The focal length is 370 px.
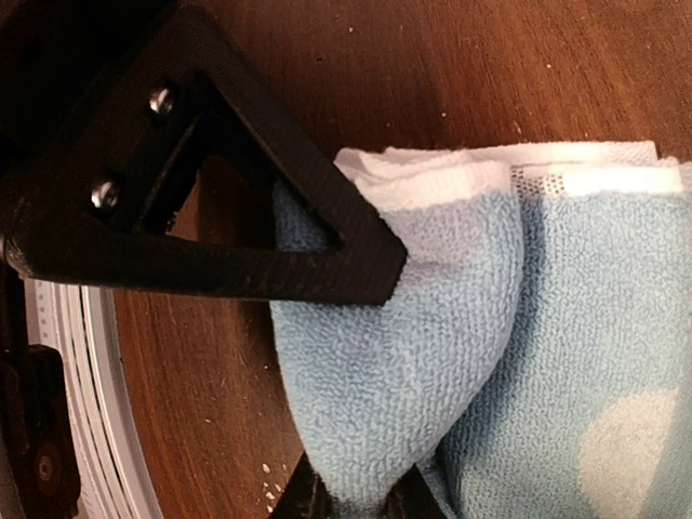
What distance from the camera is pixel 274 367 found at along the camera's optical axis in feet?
0.425

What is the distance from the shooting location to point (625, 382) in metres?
0.069

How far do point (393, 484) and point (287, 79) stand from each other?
0.133 metres

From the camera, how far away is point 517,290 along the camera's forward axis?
74 mm

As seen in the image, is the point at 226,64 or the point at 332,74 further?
the point at 332,74

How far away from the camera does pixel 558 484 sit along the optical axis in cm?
7.5

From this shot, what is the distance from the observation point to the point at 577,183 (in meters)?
0.077

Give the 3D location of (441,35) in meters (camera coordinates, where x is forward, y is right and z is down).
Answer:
(0.101, 0.029, -0.071)

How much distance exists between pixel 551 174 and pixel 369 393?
2.65 inches

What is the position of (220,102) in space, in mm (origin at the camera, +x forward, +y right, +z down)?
(68, -27, -32)

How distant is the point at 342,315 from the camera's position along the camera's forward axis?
7.6 centimetres

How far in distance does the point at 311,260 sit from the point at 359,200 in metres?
0.017

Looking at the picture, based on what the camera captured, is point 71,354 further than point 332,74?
Yes

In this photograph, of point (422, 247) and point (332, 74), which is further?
point (332, 74)

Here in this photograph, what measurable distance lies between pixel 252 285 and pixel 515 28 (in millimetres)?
105

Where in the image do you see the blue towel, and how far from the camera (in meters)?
(400, 369), 0.068 meters

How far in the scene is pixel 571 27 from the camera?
8.2 centimetres

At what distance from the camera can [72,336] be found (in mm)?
214
